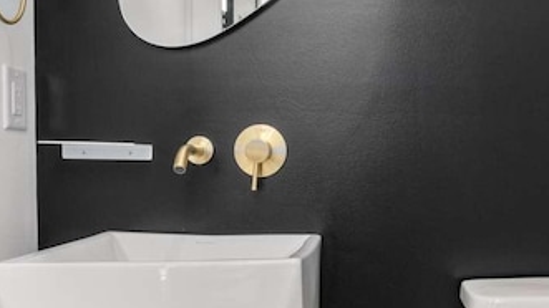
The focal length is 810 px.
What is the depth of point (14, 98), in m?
1.58
